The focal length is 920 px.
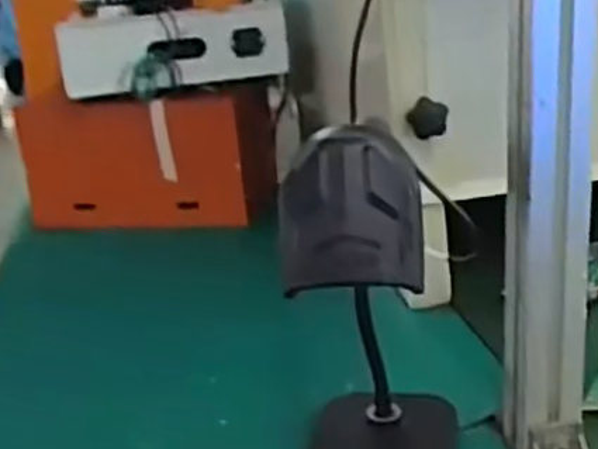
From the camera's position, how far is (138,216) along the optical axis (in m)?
1.156

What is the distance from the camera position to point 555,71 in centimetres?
52.1

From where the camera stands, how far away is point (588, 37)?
0.516 meters

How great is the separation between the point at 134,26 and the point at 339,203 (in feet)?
2.168

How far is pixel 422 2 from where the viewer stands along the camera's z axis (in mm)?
764

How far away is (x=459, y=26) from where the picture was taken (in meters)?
0.771

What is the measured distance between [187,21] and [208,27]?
0.025 meters

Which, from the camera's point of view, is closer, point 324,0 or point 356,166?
point 356,166

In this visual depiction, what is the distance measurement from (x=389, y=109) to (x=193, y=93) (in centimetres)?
37.2

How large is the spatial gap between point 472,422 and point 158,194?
23.75 inches

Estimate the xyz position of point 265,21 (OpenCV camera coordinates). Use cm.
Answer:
(-4.0, -24.0, 109.2)

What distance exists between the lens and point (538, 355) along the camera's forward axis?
1.898ft

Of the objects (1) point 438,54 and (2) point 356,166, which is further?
(1) point 438,54

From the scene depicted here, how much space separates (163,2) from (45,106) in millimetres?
187

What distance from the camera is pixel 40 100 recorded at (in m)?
1.119

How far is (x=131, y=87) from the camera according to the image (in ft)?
3.383

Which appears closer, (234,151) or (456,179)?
(456,179)

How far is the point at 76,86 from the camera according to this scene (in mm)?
1049

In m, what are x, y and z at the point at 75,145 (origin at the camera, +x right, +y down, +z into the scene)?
(-0.271, -0.096, 1.135)

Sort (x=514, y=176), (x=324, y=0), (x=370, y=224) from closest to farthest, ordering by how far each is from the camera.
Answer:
(x=370, y=224) → (x=514, y=176) → (x=324, y=0)

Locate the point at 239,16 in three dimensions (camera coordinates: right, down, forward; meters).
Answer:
(-0.068, -0.243, 1.079)

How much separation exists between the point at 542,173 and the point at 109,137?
70.9 centimetres

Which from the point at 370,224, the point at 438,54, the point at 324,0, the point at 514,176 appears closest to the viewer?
the point at 370,224
